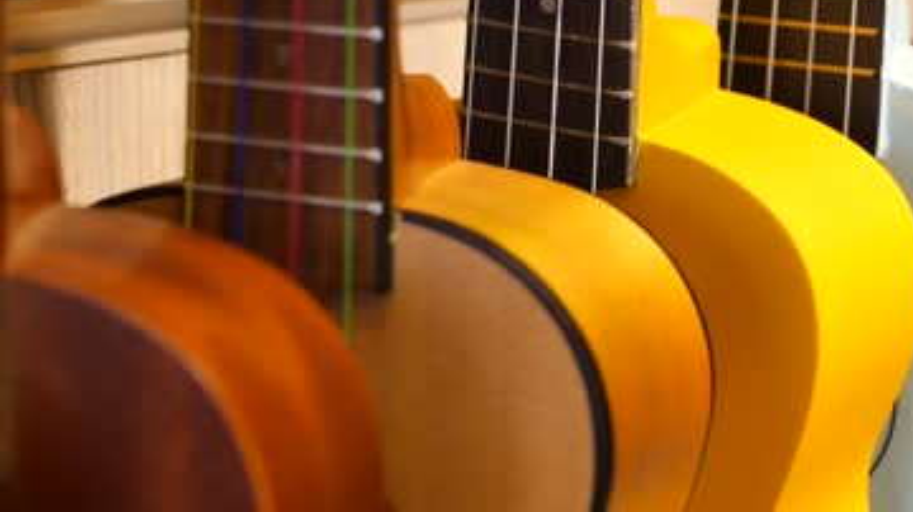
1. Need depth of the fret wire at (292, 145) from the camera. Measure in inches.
I'd estimate 26.0 in.
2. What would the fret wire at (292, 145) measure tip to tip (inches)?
It's about 1.8 in long.
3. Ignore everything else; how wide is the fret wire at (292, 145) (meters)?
My estimate is 0.002 m.
